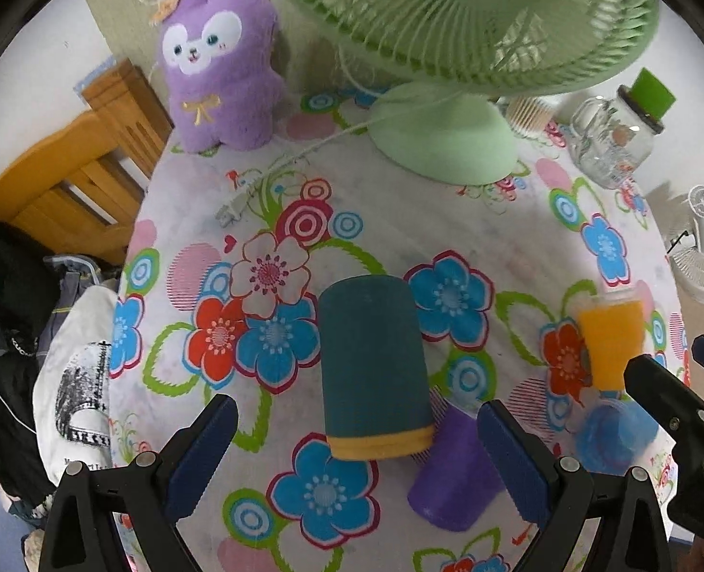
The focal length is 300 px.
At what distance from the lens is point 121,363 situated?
21.5cm

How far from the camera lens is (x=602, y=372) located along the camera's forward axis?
17.3 centimetres

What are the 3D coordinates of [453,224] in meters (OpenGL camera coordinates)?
(0.092, 0.057, -0.253)

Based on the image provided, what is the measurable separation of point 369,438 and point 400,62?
228 millimetres

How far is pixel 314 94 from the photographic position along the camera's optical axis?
0.331 metres

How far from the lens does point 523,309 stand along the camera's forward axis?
22.4cm

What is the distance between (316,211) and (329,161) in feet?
0.211

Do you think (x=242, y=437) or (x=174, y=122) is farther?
(x=174, y=122)

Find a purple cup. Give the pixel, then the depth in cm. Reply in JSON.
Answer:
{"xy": [453, 473], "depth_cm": 13.1}

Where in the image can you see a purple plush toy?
(218, 71)

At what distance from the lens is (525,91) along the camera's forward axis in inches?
5.64

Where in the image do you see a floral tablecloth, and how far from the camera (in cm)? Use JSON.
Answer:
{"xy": [391, 229], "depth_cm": 25.2}

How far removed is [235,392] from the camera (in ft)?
0.681

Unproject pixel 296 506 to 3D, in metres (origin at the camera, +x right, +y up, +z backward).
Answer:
(-0.043, -0.166, -0.175)

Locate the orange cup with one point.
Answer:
(612, 343)

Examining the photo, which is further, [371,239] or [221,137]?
[221,137]

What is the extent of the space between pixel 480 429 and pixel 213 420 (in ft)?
0.343

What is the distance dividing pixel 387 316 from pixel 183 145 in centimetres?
31.4

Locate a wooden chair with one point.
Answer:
(81, 181)

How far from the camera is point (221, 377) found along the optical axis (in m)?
0.212

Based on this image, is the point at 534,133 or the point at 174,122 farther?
the point at 534,133

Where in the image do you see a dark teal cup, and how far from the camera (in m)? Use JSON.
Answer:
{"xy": [373, 367], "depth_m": 0.162}

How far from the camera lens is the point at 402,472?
0.183 metres
